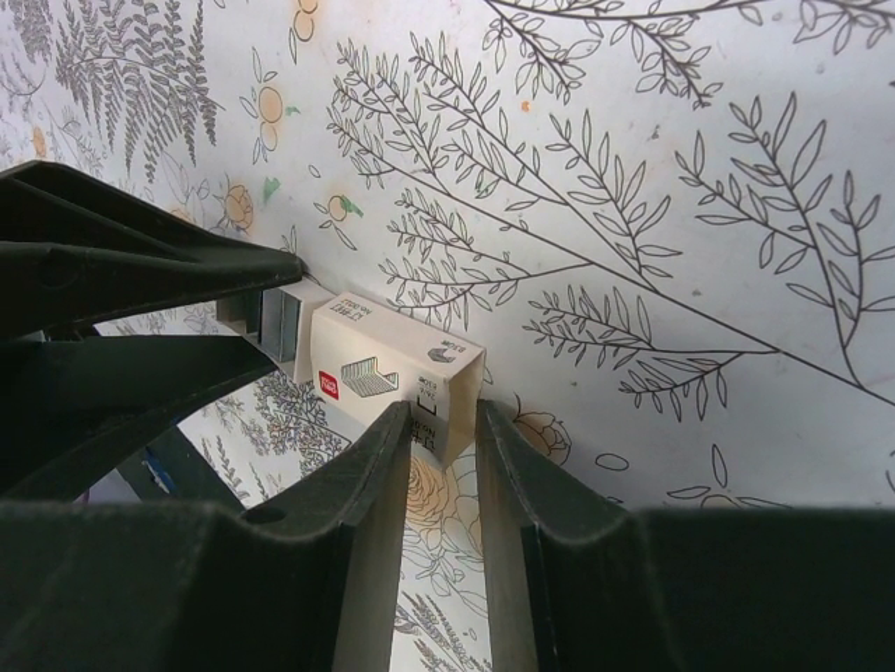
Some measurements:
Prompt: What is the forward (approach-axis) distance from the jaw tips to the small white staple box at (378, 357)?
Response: 1.3 centimetres

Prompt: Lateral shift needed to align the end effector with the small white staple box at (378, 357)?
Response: 1.8 centimetres left

